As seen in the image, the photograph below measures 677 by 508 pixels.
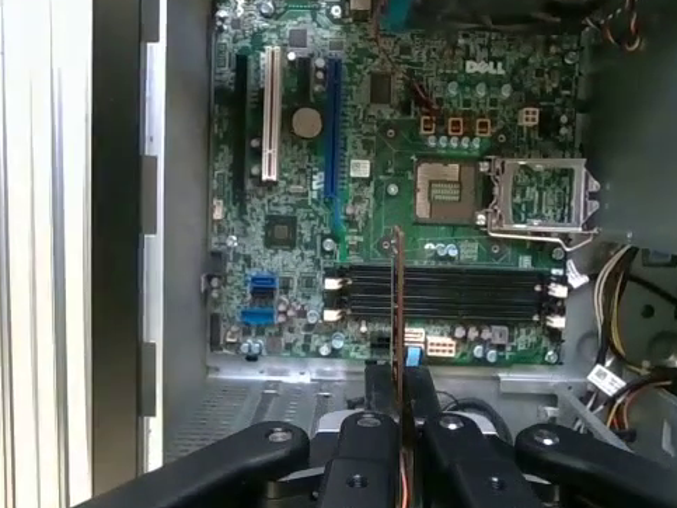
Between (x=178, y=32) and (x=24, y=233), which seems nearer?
(x=178, y=32)

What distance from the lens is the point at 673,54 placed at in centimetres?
26.1

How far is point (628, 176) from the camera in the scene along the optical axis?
307 mm

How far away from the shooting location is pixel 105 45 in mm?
215

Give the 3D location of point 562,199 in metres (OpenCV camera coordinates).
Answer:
(0.153, -0.037, 0.370)

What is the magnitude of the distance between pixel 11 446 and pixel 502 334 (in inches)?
14.38

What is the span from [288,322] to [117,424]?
0.165 metres

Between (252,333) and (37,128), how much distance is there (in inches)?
8.19

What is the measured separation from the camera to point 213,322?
386 millimetres

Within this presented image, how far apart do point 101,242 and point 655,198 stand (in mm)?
265

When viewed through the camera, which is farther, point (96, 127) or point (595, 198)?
point (595, 198)

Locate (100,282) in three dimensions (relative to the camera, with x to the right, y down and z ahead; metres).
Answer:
(-0.096, 0.011, 0.226)

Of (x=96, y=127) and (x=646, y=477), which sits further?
(x=96, y=127)

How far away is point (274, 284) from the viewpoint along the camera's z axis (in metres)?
0.379

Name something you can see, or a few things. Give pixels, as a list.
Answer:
- ram (395, 296)

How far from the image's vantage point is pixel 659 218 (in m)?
0.275

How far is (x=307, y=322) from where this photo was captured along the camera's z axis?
1.269 ft

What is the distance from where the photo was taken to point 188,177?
13.36 inches
